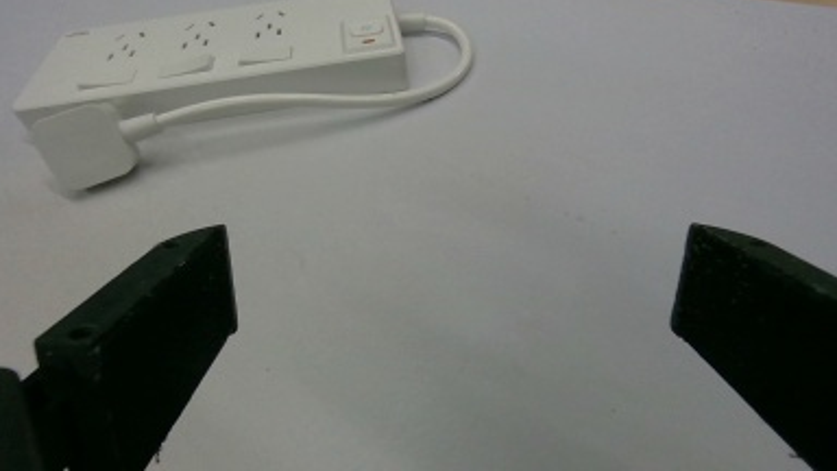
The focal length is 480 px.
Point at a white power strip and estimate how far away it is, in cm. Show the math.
Location: (136, 77)
Edges: (25, 123), (436, 17)
Span in the image = sqrt((436 - 25)^2 + (123 - 17)^2) = 424 px
Actual span ≈ 24.5 cm
Depth = focal length * actual span / span in the image = 480 * 24.5 / 424 = 27.7 cm
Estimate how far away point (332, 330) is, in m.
0.174
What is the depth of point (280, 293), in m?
0.187
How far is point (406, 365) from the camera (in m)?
0.163
